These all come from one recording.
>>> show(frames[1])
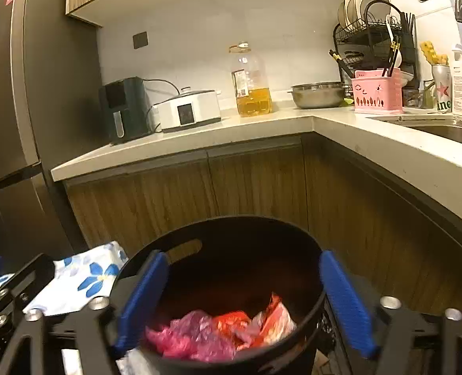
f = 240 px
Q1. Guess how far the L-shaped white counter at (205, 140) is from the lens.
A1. About 724 mm.

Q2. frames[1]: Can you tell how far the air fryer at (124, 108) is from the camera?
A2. About 1017 mm.

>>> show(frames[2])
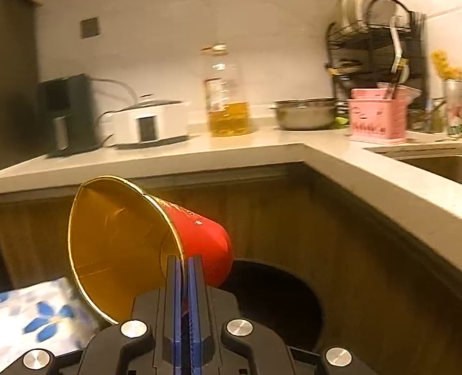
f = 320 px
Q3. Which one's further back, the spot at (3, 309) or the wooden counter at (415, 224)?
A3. The spot at (3, 309).

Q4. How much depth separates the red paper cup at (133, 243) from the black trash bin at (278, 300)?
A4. About 206 mm.

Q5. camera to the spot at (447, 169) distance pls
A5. About 679 mm.

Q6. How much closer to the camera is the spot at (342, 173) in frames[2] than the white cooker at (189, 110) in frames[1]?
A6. 389 mm.

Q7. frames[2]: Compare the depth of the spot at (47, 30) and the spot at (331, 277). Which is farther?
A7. The spot at (47, 30).

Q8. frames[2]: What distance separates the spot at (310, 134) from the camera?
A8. About 1014 mm.

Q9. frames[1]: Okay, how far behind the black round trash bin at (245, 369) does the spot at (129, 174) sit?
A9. About 653 mm.

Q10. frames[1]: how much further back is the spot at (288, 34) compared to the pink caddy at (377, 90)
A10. About 514 mm.

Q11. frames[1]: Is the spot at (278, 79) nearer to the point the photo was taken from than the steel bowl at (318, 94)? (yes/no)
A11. No.

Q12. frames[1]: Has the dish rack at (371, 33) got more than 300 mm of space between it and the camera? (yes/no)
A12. Yes.

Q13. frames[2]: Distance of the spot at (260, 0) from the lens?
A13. About 1208 mm.

